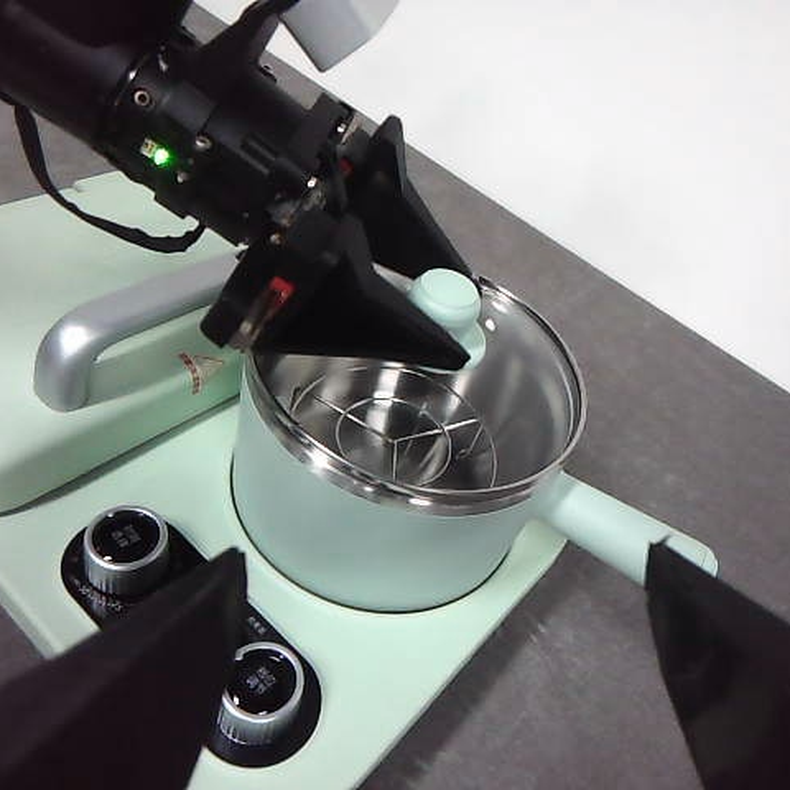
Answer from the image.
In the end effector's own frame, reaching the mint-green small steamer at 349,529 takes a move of 4.0 cm left, 8.9 cm down and 15.7 cm forward.
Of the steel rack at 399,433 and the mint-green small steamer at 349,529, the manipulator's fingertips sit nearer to the mint-green small steamer.
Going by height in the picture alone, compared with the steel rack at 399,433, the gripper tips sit lower.
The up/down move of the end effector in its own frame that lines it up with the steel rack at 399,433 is 9.3 cm down.
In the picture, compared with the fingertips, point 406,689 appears lower.
